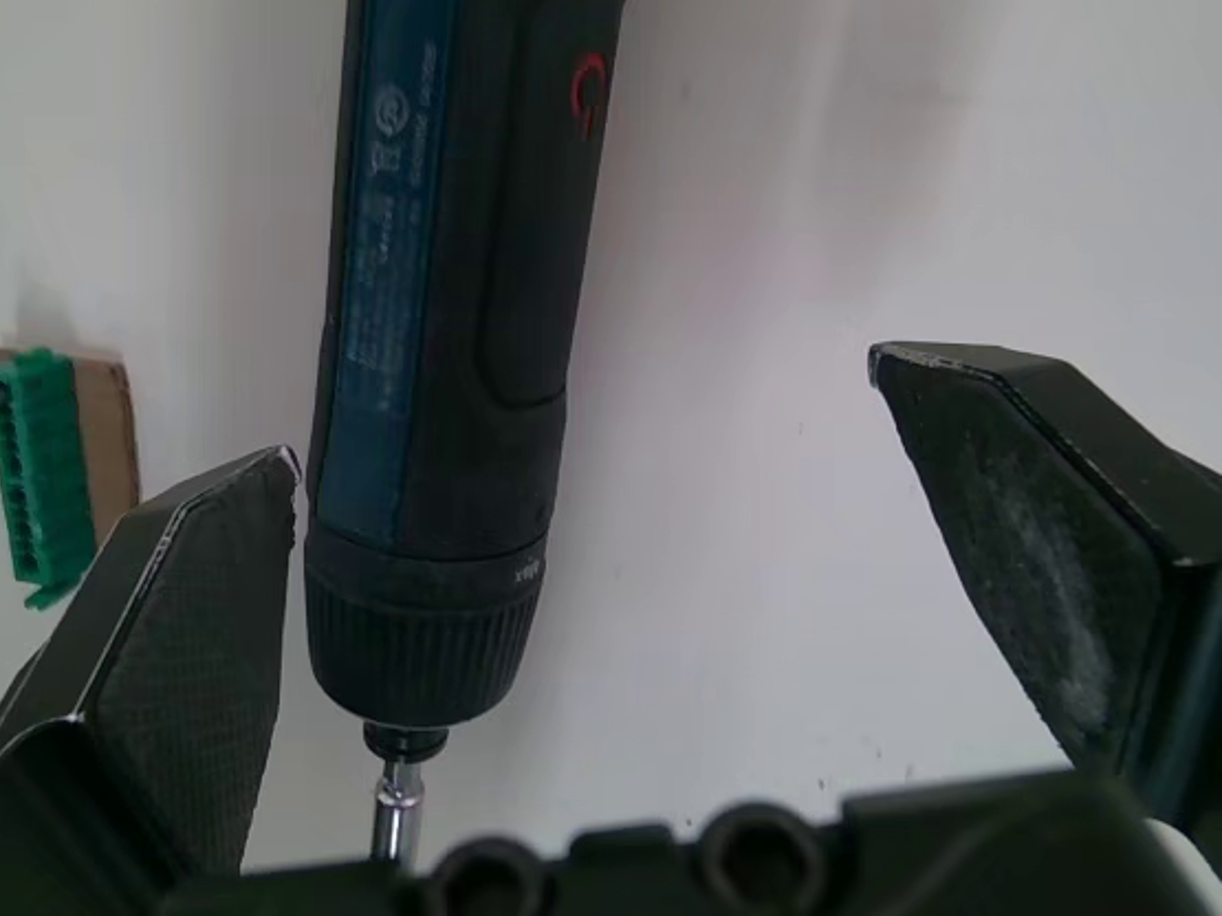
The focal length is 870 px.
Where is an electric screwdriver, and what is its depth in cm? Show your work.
Position in the image: (452, 300)
Edges: (326, 302), (574, 321)
Apparent size = √((574 − 326)² + (321 − 302)²) = 249 px
Actual size ≈ 3.4 cm
Depth = focal length × actual size ÷ apparent size = 870 × 3.4 ÷ 249 = 11.9 cm
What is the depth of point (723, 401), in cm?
14.1
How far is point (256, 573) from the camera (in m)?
0.095
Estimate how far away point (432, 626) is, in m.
0.122
